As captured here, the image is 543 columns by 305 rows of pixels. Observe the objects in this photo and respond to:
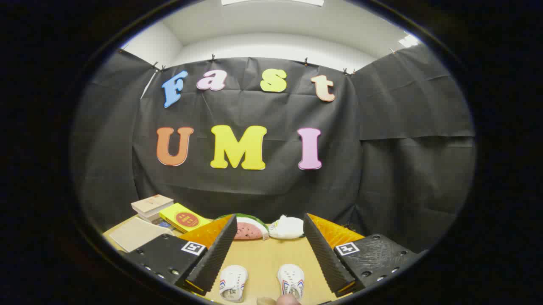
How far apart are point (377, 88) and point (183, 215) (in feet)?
5.059

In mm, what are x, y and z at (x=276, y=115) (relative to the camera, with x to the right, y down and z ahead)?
(6, -311, 884)

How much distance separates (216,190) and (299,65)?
1.290 m

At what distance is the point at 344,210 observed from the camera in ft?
2.782

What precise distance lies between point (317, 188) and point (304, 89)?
0.850 meters

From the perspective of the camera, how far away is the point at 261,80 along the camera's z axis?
34.80 inches

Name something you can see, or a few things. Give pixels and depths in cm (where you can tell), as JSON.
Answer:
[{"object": "wooden table", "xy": [263, 258]}, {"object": "watermelon-slice toy", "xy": [250, 228], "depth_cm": 51.9}, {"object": "white plush toy", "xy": [286, 227], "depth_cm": 53.2}, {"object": "yellow book", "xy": [183, 217], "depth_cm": 50.0}]

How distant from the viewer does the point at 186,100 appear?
2.613 feet

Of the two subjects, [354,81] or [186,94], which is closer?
[186,94]

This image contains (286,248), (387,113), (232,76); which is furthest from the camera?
(232,76)

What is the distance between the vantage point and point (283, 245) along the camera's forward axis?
0.489 meters

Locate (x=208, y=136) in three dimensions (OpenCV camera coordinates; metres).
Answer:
(-0.443, -0.145, 0.816)

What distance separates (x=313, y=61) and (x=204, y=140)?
120.8 centimetres

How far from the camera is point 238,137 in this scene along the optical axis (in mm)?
839

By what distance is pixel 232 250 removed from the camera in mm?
414

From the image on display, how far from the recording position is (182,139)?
2.581ft

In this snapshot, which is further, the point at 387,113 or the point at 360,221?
the point at 360,221

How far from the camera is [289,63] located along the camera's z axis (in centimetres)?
90.6
